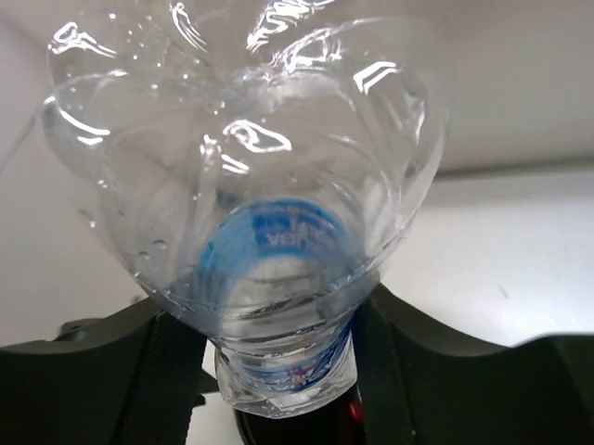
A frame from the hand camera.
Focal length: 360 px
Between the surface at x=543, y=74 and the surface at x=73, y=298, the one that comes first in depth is the surface at x=543, y=74.
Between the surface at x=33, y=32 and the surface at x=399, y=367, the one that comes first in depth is the surface at x=399, y=367.
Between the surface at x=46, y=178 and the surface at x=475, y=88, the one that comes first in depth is the surface at x=475, y=88.
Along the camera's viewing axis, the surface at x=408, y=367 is three inches out.
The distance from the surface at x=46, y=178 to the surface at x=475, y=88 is thirty-three inches.
